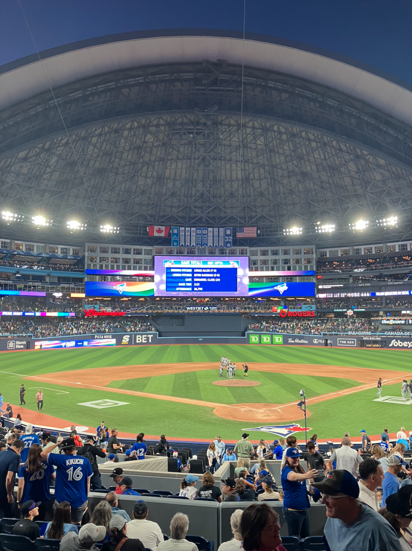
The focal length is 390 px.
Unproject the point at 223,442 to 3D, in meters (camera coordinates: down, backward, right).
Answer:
(7.80, -18.08, 0.82)

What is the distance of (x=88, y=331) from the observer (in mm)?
75750

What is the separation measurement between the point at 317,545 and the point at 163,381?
32020mm

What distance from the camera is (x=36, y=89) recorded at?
4391cm

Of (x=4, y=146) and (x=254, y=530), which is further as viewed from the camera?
(x=4, y=146)

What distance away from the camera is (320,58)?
44.2m

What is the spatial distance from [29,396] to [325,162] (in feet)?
214

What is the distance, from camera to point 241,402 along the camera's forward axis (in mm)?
28688

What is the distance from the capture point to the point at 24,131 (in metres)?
45.9

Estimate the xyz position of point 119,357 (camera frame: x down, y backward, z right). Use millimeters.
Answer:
(11542, -54312, -12056)

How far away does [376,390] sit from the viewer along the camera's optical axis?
31.5m

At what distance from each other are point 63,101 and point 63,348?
37834 millimetres

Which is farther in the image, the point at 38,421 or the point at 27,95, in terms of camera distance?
the point at 27,95

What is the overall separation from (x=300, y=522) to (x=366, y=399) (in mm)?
24880

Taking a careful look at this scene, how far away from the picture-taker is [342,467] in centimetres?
943

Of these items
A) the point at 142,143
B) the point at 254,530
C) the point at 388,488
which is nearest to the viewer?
the point at 254,530

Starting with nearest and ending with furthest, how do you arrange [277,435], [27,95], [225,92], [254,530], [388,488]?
[254,530]
[388,488]
[277,435]
[27,95]
[225,92]

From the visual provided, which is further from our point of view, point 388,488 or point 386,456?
point 386,456

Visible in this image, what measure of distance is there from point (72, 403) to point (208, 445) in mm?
13410

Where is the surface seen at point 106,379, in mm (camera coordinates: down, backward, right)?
(10139, -37812, -9647)

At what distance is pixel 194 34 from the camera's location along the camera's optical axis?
44406mm

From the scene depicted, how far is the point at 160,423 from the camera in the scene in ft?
77.9

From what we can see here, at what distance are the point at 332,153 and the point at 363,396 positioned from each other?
169ft
